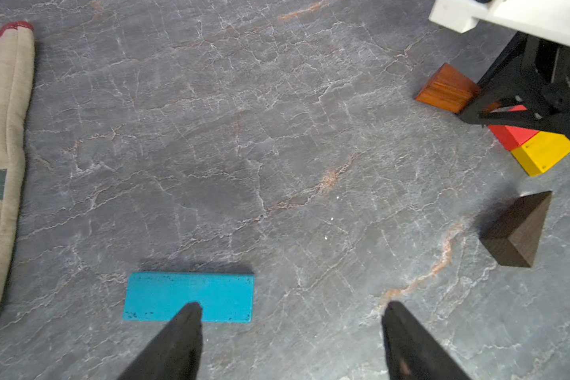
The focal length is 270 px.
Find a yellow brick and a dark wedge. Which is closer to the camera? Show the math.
Yellow brick: pixel (542, 152), depth ≈ 24.2 cm
Dark wedge: pixel (517, 227), depth ≈ 20.8 cm
Depths: 20.8 < 24.2
Answer: dark wedge
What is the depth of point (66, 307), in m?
0.20
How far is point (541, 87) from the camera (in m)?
0.17
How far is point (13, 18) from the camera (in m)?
0.26
